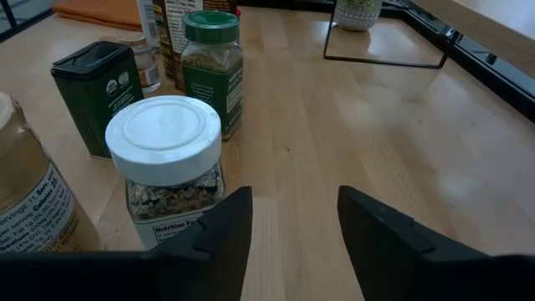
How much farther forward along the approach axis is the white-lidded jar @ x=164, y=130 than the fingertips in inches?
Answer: 0.3 inches
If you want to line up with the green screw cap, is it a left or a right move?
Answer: left
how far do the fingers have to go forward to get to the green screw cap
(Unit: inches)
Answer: 5.1 inches
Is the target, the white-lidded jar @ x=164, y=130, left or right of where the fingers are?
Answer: left
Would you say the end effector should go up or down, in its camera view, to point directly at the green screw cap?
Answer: up
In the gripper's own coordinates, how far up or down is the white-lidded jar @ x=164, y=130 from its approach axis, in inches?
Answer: up by 1.0 inches
